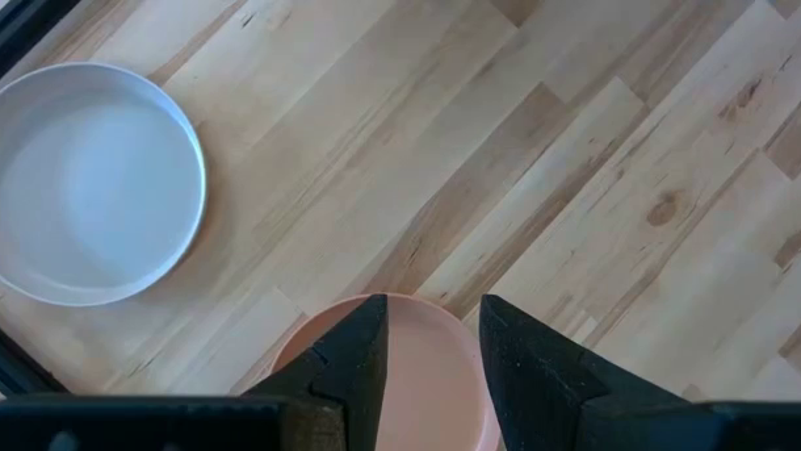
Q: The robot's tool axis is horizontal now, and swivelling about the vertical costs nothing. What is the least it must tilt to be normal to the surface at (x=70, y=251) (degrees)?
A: 89
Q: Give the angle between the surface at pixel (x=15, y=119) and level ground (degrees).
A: 31
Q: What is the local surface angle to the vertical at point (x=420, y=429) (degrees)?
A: 90
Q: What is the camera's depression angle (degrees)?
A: 86
